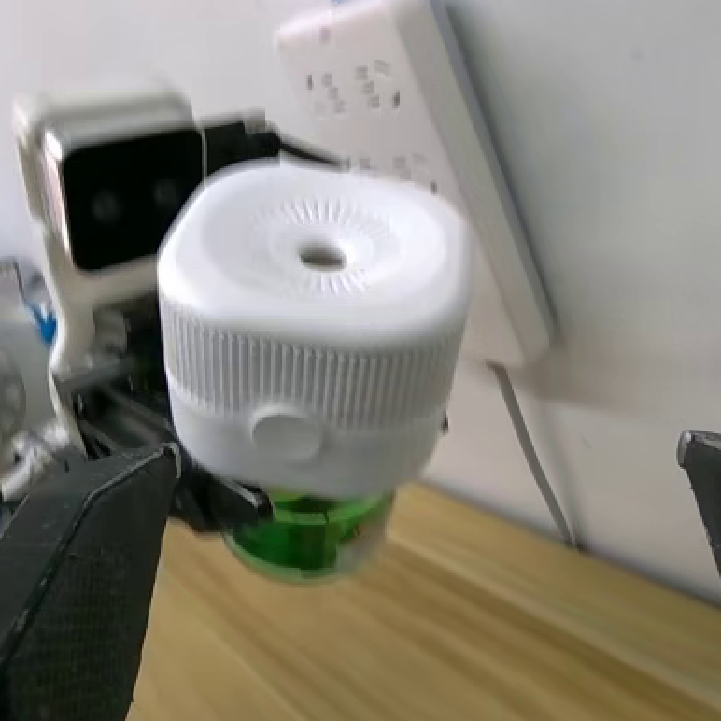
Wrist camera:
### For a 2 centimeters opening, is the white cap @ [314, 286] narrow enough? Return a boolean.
false

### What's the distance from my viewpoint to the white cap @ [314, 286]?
11.4 centimeters

